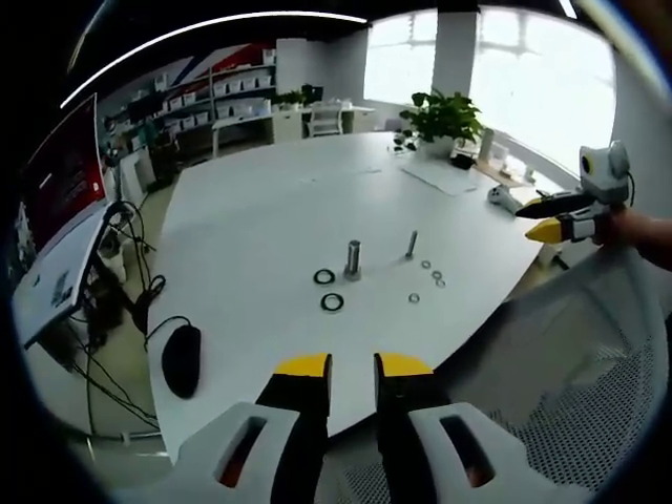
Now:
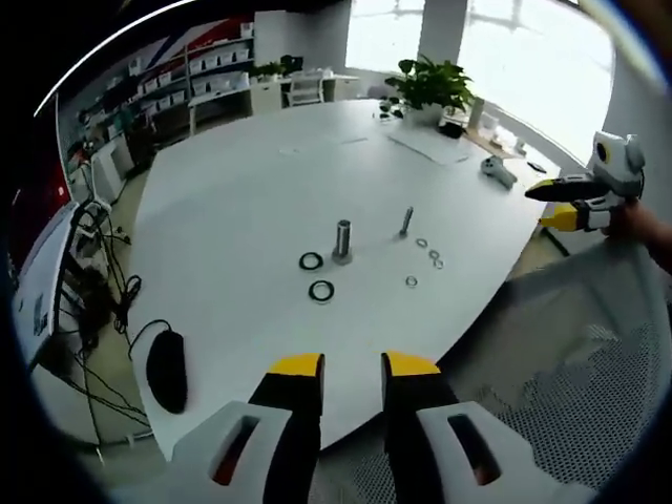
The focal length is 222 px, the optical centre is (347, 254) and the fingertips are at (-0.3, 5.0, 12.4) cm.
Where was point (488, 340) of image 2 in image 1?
[487, 353]
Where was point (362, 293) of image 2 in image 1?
[369, 306]
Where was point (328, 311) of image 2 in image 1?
[337, 320]
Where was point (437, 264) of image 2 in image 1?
[439, 283]
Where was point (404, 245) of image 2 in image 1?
[410, 266]
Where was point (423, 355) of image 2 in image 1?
[416, 355]
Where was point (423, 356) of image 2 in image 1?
[416, 356]
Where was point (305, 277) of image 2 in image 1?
[317, 290]
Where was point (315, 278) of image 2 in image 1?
[327, 291]
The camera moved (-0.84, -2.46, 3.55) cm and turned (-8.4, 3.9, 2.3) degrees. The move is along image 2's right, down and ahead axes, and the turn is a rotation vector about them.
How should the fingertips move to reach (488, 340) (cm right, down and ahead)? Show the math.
Same point in image 1: (487, 353)
Lens distortion: too large to triangulate
Depth by eye ≈ 25.3 cm
Right of the camera ≈ 20.3 cm
Down from the camera ≈ 12.4 cm
Offset = (right, down, depth) - fingertips = (20.3, 12.4, 25.3) - (-0.3, 5.0, 12.4) = (20.6, 7.4, 12.9) cm
Between the fingers? no
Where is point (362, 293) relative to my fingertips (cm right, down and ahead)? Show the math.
Same point in image 1: (369, 306)
Lens distortion: small
Without the rotation = (369, 306) rotated by (8.4, -3.9, -2.3) degrees = (355, 272)
Shift in y = 272 - 293 = -21 px
Pixels from centre = 272 - 254 = 18 px
Depth = (focal length * move down - pixels from centre * move ahead) / shift = (222 * (-2.46) - 18 * 3.55) / (-21) = (-546.12 - 63.9) / (-21) = -610.02 / (-21) = 29.0 cm
Right of the camera = (x - centre x) * depth / focal length = (362 - 347) * 29.0 / 222 = 2.0 cm
Down from the camera = (y - centre y) * depth / focal length = (293 - 254) * 29.0 / 222 = 5.1 cm
Offset = (right, down, depth) - fingertips = (2.0, 5.1, 29.0) - (-0.3, 5.0, 12.4) = (2.3, 0.1, 16.6) cm
Between the fingers? no
